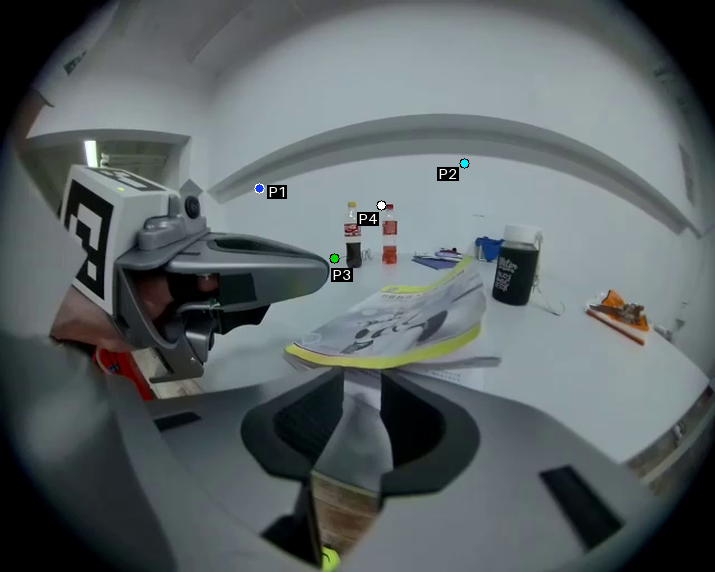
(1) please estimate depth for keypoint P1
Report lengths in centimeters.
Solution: 123
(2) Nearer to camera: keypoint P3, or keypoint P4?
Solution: keypoint P4
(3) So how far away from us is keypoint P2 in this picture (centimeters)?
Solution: 73
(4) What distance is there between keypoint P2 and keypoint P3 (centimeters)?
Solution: 101
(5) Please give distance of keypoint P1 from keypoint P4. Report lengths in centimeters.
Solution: 110
